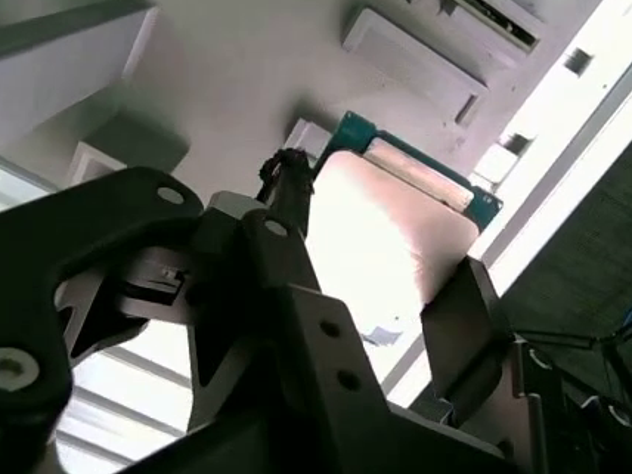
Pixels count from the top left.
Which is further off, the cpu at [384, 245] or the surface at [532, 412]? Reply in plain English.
Of the two, the cpu at [384, 245] and the surface at [532, 412], the farther is the cpu at [384, 245].
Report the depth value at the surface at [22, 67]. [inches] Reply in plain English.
The surface at [22, 67] is at a depth of 5.9 inches.
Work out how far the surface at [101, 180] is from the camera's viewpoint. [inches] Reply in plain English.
From the viewpoint of this photo, the surface at [101, 180] is 4.1 inches away.
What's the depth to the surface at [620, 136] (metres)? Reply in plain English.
The camera sees the surface at [620, 136] at a depth of 0.245 metres.
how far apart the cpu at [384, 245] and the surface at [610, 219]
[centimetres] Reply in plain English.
distance from the cpu at [384, 245] to the surface at [610, 219] is roughly 115.7 centimetres
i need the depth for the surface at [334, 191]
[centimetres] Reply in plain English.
The camera sees the surface at [334, 191] at a depth of 14.2 centimetres.
